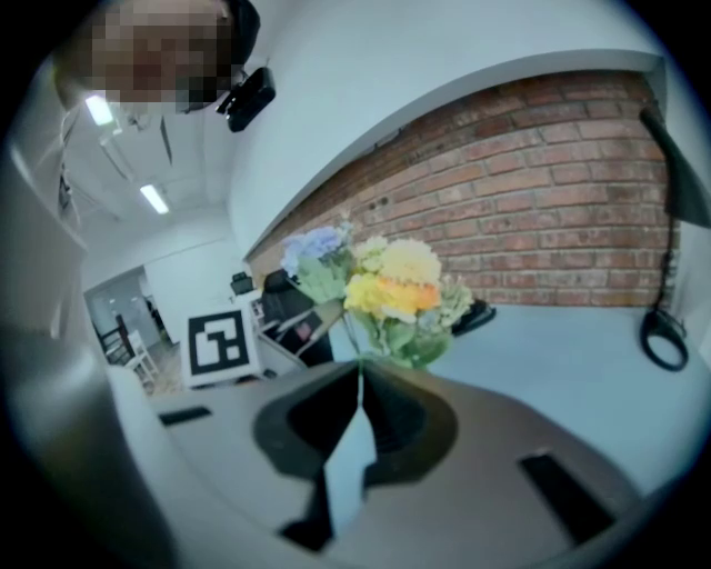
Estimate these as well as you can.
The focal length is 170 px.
Input: What's the distance between point (471, 349) and point (506, 258) (cm)? Round it.
Output: 31
Input: the depth at point (471, 349) (cm)? Round it.
Output: 35
Input: How far does point (410, 147) lie from the point of view of this shot (cm)? Round it.
Output: 51
Input: How far into the scene is point (223, 231), counting from the camera (cm)? Round it.
Output: 353
Input: Could you estimate how far point (496, 258) is from the camera (cm)? Round it.
Output: 44
Input: depth check: point (506, 258) beyond point (236, 189)? Return a boolean.
Output: false
